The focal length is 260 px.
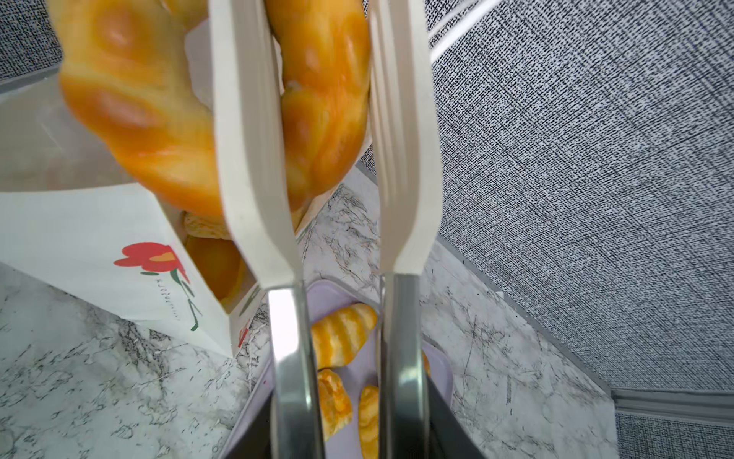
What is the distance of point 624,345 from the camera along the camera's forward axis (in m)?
0.510

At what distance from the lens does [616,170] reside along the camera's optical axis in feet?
1.141

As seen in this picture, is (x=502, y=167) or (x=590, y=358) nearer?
(x=502, y=167)

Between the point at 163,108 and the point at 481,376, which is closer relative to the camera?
the point at 163,108

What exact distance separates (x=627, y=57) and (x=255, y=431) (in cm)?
44.2

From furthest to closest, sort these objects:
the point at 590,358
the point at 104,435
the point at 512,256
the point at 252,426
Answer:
the point at 590,358 → the point at 512,256 → the point at 104,435 → the point at 252,426

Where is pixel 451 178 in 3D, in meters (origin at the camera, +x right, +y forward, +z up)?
(0.176, 0.474, 0.073)

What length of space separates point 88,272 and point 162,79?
134 mm

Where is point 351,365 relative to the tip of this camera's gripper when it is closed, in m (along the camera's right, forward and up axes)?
(-0.006, 0.255, -0.135)

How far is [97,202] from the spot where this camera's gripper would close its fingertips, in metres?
0.118

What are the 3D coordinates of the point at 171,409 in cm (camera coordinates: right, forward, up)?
(-18.8, 26.3, -18.1)

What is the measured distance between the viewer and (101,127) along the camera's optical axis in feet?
0.268

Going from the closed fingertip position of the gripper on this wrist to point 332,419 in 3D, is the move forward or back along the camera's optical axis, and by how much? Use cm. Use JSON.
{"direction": "forward", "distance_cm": 18.4}

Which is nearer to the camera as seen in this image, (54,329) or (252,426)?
(252,426)

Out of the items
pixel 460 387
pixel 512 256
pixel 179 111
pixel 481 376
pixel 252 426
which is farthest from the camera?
pixel 512 256

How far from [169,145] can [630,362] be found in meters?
0.817

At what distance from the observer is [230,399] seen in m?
0.286

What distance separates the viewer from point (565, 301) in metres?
0.514

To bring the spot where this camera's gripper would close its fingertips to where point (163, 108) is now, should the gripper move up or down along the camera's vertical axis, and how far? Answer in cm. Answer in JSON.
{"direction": "up", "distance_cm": 8.4}

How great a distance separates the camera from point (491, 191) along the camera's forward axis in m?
0.455

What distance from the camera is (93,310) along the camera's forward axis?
10.56 inches

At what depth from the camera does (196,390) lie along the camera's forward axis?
0.909 feet

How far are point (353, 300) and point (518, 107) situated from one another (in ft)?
1.150

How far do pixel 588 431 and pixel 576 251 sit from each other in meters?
0.336

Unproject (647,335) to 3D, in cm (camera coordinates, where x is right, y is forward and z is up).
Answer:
(53.8, 47.4, -19.9)

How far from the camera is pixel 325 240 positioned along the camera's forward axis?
414mm

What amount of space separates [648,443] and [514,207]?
1.815ft
